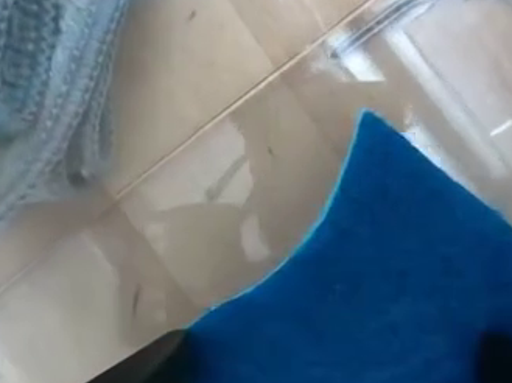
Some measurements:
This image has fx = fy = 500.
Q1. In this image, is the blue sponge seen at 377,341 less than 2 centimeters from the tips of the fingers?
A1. yes

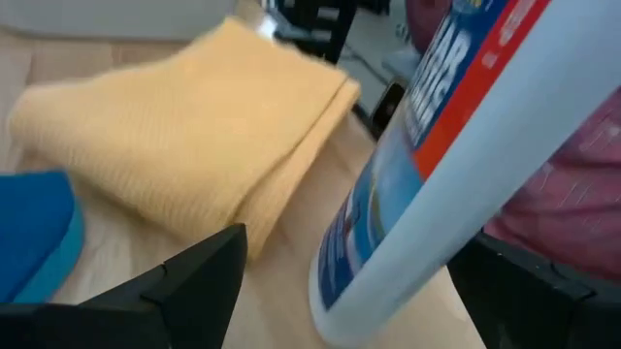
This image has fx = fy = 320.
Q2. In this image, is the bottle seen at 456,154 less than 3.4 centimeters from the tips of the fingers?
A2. no

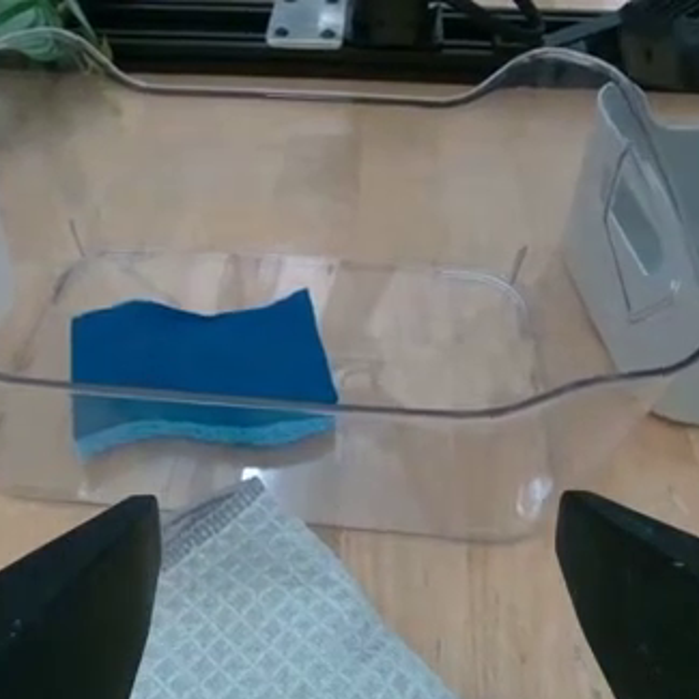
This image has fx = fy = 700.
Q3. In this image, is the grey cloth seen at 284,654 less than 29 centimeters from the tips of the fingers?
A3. yes

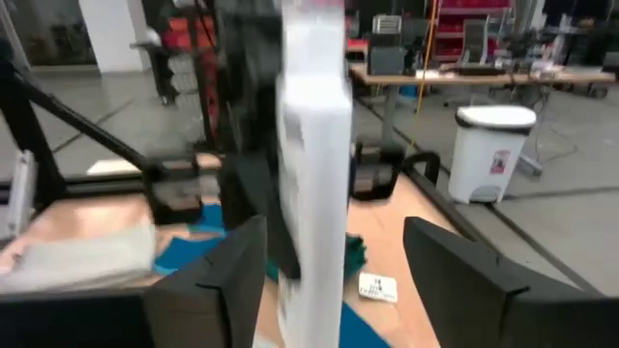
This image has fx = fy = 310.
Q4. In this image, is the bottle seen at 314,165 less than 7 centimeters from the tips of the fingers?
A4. yes

